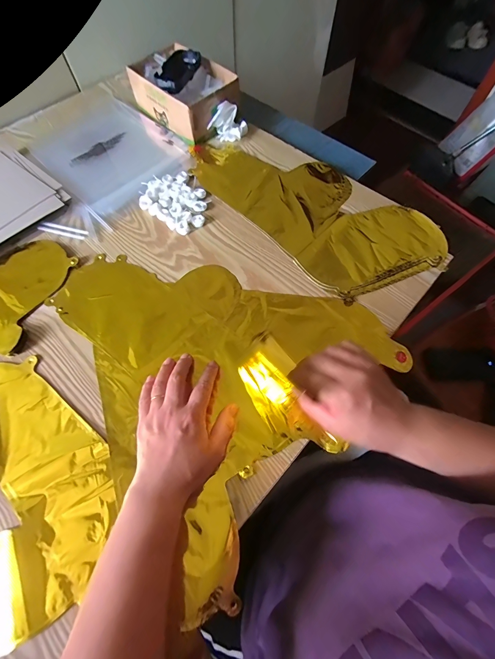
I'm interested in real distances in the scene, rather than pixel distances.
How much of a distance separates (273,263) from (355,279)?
12.1 cm

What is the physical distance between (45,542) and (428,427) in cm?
39.1

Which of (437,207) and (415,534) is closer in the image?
(415,534)

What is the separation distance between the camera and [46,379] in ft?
1.198

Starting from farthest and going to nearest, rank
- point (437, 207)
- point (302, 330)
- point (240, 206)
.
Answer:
point (437, 207), point (240, 206), point (302, 330)

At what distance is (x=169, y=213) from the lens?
47.6cm

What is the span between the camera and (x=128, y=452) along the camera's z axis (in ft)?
1.068

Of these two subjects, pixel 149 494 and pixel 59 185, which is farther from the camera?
pixel 59 185

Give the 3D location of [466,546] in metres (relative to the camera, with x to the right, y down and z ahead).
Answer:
(0.142, 0.141, 0.189)

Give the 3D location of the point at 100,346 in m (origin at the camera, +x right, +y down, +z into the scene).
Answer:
(-0.194, 0.023, 0.383)

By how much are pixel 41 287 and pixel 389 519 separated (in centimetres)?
51.1

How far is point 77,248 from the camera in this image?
453mm

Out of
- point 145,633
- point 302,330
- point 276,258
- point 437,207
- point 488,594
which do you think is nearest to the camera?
point 488,594

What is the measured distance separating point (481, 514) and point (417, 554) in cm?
5.4

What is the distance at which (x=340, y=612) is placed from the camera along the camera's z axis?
0.213 metres

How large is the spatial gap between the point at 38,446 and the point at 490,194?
7.077 feet

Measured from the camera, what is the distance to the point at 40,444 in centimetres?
32.9

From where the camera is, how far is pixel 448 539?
201mm

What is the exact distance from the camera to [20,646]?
26.3 centimetres

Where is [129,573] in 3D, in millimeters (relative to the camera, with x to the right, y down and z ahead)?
(-93, 192, 229)

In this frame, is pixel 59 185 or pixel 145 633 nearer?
pixel 145 633

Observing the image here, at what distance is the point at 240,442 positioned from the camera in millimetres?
351

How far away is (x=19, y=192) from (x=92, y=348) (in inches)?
13.12
